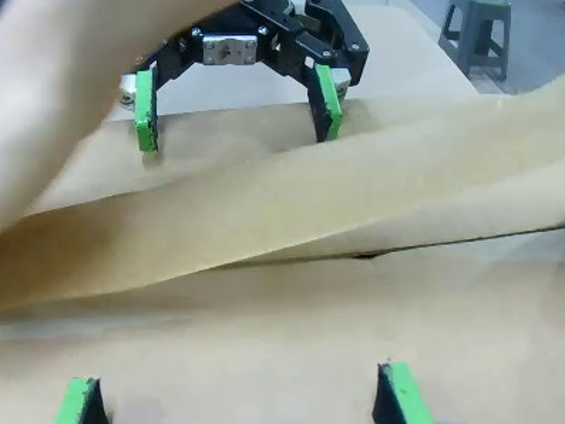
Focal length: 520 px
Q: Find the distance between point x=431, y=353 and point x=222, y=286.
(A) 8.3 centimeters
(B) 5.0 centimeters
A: A
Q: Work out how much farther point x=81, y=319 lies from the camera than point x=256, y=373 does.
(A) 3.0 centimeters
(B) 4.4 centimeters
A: A
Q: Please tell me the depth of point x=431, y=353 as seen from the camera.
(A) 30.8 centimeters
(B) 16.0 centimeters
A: B
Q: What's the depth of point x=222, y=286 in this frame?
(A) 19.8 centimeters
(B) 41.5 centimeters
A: A
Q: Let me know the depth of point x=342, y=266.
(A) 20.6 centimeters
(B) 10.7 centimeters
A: A
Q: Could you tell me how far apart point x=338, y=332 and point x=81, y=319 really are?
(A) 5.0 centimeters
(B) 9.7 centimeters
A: B
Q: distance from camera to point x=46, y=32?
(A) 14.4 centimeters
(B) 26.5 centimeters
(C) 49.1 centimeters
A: A
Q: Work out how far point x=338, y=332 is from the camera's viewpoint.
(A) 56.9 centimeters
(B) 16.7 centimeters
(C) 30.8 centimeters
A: B
